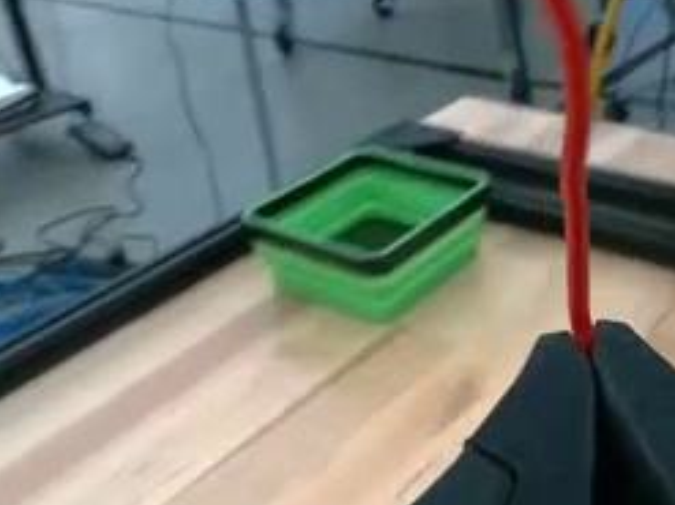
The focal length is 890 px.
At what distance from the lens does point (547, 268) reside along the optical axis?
550 mm

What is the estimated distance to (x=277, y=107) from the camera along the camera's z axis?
3.072 m

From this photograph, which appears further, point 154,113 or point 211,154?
point 154,113

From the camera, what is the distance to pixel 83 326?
551 millimetres

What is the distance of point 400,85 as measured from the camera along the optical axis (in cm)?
312.4

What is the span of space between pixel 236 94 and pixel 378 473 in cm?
293.5

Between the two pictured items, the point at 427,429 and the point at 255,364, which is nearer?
the point at 427,429

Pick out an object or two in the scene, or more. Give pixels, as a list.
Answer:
- red cord (580, 326)

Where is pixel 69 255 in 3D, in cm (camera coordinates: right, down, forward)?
(-64.0, 0.4, 233.7)

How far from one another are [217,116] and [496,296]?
2.639 meters

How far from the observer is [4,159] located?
116.63 inches

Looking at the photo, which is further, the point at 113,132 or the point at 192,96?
the point at 192,96

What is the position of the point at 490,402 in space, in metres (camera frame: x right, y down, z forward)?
(0.079, 0.077, 0.450)

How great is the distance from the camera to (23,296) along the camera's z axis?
220.0cm

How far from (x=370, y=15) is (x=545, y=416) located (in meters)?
3.953

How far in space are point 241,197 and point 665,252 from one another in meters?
2.030

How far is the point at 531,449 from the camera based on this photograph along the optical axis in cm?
7.1

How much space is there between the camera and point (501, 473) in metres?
0.067
